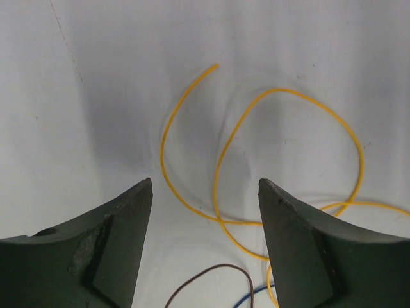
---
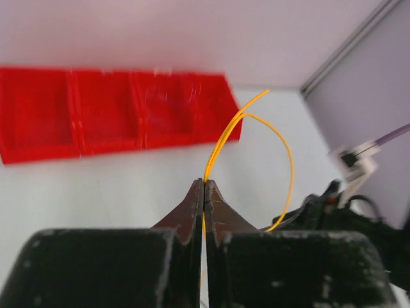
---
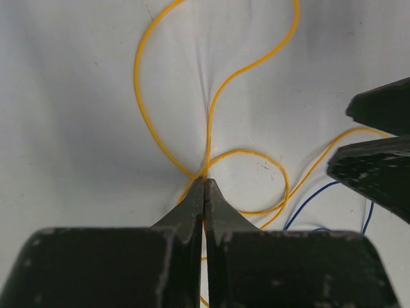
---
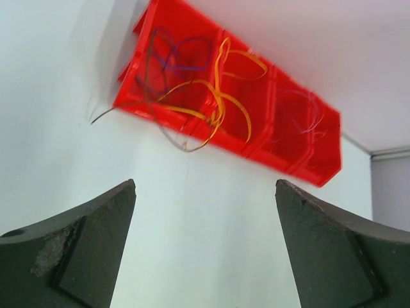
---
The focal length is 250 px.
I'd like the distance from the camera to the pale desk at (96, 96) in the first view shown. About 0.15 meters.
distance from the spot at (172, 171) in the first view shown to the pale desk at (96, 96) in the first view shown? About 0.06 meters.
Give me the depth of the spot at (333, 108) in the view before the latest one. About 0.18 meters.
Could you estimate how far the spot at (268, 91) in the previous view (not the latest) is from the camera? About 0.16 meters.
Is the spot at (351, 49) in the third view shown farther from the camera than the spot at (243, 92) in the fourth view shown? No.
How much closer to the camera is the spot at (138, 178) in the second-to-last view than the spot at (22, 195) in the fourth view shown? 0.14 meters.
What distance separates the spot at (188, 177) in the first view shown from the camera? About 0.16 meters.
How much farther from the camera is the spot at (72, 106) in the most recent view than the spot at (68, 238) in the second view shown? 0.29 meters.
